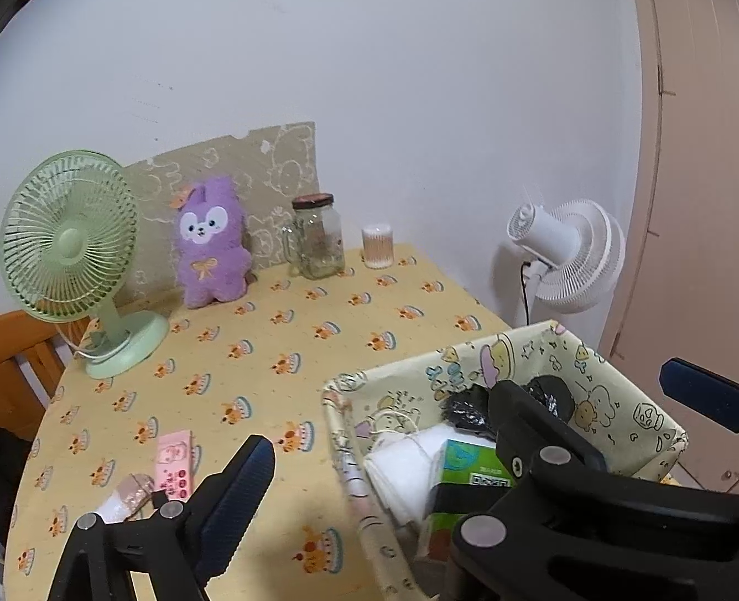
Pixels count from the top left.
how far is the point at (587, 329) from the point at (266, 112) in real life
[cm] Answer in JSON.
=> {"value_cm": 128.1}
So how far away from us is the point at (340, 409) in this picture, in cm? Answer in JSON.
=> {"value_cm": 19.9}
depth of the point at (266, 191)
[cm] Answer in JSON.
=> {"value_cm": 62.3}
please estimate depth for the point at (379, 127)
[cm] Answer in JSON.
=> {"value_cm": 63.5}
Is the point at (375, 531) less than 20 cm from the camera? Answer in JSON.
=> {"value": true}
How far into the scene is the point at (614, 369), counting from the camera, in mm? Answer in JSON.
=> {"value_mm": 194}
